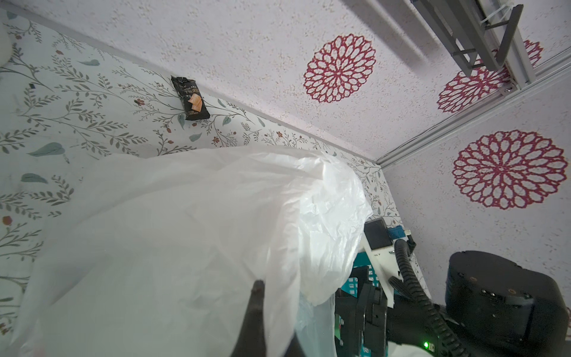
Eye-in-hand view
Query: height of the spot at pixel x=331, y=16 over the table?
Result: Relative to the table, the height of the spot at pixel x=331, y=16 is 9.4 inches.
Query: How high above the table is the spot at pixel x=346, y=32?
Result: The spot at pixel x=346, y=32 is 9.3 inches above the table.
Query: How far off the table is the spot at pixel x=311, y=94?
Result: The spot at pixel x=311, y=94 is 3.3 inches above the table.
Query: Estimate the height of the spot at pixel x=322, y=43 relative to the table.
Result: Measured up from the table, the spot at pixel x=322, y=43 is at 7.6 inches.
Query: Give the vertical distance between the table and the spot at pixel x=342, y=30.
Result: Relative to the table, the height of the spot at pixel x=342, y=30 is 9.2 inches.
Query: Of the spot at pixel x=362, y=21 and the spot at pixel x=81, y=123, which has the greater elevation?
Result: The one that's higher is the spot at pixel x=362, y=21.
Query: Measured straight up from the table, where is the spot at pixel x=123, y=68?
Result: Measured up from the table, the spot at pixel x=123, y=68 is at 0.0 inches.
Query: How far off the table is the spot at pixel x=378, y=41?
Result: Measured up from the table, the spot at pixel x=378, y=41 is at 10.2 inches.
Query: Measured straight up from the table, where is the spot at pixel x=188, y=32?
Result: Measured up from the table, the spot at pixel x=188, y=32 is at 3.0 inches.
